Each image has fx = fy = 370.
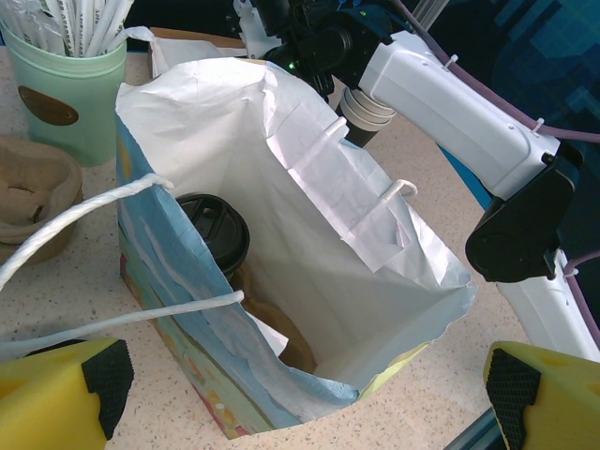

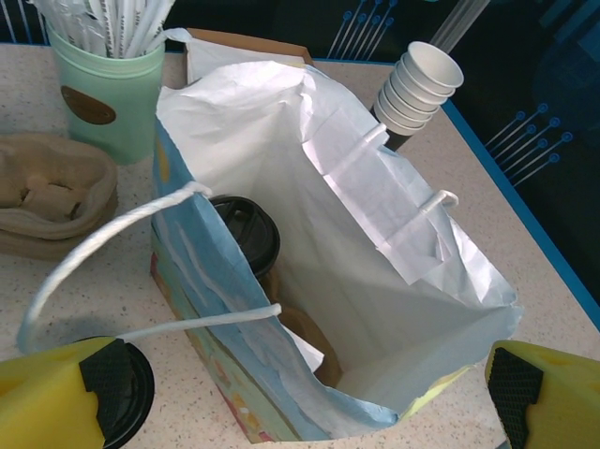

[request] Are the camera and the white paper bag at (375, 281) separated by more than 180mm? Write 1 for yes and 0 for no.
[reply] 1
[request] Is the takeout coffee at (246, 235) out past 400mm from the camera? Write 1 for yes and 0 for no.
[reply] 0
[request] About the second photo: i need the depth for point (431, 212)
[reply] Around 229mm.
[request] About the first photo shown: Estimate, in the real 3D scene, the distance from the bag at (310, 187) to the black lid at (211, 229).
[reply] Around 107mm, point to point.
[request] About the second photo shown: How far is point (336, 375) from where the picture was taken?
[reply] 388mm from the camera.
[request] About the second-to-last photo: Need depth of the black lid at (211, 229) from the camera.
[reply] About 327mm from the camera.
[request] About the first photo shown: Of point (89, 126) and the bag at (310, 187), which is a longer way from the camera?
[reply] Farther: point (89, 126)
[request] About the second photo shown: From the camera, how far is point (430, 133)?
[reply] Maybe 751mm.
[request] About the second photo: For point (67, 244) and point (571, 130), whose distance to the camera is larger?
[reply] Point (571, 130) is further.
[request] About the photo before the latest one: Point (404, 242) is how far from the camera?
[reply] Its depth is about 239mm.
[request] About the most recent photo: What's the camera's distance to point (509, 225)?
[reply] Roughly 689mm.
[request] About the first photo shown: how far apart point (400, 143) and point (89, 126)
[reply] Just about 563mm.
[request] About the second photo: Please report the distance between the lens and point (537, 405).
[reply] Somewhere near 73mm.
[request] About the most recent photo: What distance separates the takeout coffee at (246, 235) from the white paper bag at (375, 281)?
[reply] Around 118mm.
